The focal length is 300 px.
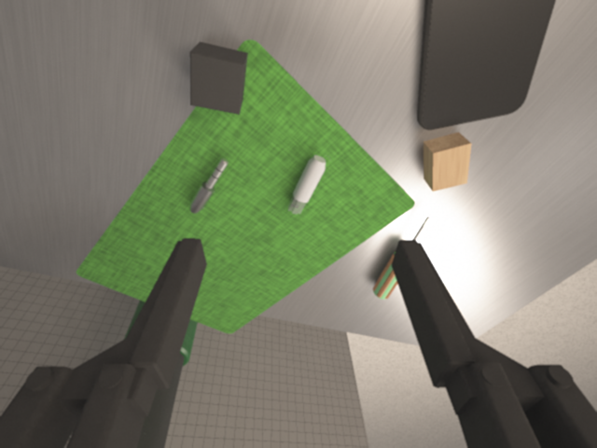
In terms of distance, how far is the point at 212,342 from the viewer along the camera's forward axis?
2.132 ft

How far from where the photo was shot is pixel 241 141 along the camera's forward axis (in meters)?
0.23

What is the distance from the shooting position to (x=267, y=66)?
0.20 m

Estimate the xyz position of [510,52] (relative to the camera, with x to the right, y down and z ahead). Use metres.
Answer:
(0.139, -0.112, 0.196)

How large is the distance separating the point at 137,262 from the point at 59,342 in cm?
38.2

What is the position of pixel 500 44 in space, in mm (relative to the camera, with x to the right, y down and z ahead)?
(129, -115, 193)

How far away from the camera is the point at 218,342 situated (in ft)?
2.15

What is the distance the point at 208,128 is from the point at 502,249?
0.33m

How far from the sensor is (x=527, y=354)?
7.240 feet

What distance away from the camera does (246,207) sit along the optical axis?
27.5cm

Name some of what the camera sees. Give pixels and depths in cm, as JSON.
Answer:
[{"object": "cube", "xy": [217, 77], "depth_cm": 17.5}, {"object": "block", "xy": [446, 161], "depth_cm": 23.3}, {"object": "screwdriver", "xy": [387, 274], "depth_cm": 32.6}, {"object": "plug", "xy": [307, 184], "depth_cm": 24.5}]

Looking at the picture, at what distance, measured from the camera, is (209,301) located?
36.3 cm

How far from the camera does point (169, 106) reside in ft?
0.70

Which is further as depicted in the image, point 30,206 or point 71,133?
point 30,206

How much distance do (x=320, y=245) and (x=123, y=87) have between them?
21.2 centimetres

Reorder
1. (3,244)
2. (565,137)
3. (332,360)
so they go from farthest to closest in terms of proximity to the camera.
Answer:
(332,360) → (3,244) → (565,137)

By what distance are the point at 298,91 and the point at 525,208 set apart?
25.2cm

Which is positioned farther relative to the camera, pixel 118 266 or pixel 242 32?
pixel 118 266
